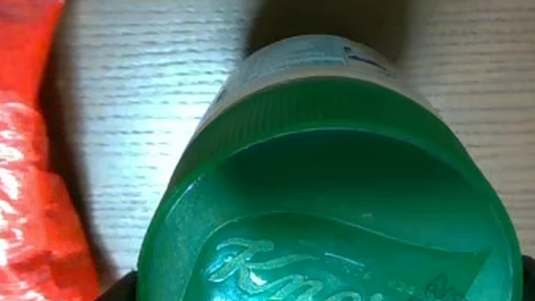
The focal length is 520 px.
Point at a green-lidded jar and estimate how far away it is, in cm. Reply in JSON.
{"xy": [330, 262], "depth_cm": 9.2}
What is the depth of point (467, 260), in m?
0.088
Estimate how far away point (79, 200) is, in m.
0.201
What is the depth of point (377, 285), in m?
0.092
